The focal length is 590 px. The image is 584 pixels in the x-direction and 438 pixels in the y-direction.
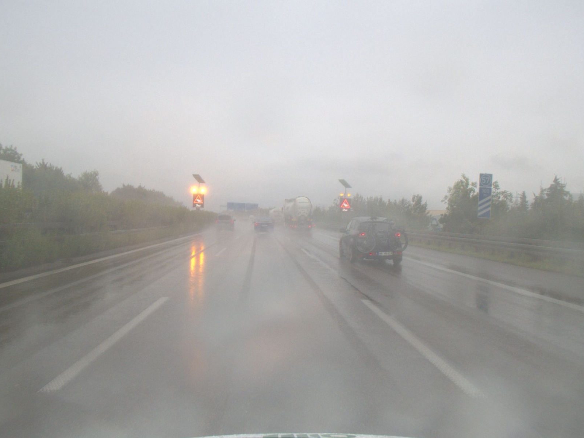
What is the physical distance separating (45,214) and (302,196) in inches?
1807

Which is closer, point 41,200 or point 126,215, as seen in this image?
point 41,200

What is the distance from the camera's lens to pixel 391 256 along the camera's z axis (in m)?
18.8

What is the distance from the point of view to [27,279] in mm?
13752

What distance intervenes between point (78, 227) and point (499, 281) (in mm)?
20516

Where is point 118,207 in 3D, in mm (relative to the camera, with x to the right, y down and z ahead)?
(-8564, -543, 28878)

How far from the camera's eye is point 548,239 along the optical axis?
29218mm

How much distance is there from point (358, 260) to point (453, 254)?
511 inches

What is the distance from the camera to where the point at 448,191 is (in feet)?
101

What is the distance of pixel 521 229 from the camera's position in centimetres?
2986

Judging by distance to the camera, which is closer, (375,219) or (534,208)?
(375,219)

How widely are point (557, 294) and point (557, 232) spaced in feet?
9.37

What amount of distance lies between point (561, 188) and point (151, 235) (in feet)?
71.1

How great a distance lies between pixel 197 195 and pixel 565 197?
175 ft

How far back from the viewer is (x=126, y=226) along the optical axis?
28029 millimetres

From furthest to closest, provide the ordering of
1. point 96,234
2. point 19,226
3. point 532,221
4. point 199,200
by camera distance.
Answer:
point 199,200
point 532,221
point 96,234
point 19,226

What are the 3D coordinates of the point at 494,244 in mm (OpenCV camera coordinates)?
(10285, 1251, 30151)

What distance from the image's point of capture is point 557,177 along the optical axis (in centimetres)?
2915

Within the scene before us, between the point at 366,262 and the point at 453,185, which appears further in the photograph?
the point at 453,185

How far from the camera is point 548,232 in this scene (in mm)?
29313

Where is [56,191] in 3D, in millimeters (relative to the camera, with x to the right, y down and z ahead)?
(-8278, -915, 20472)

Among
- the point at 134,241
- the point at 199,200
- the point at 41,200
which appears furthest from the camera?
the point at 199,200

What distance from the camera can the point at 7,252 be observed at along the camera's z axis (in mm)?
14851
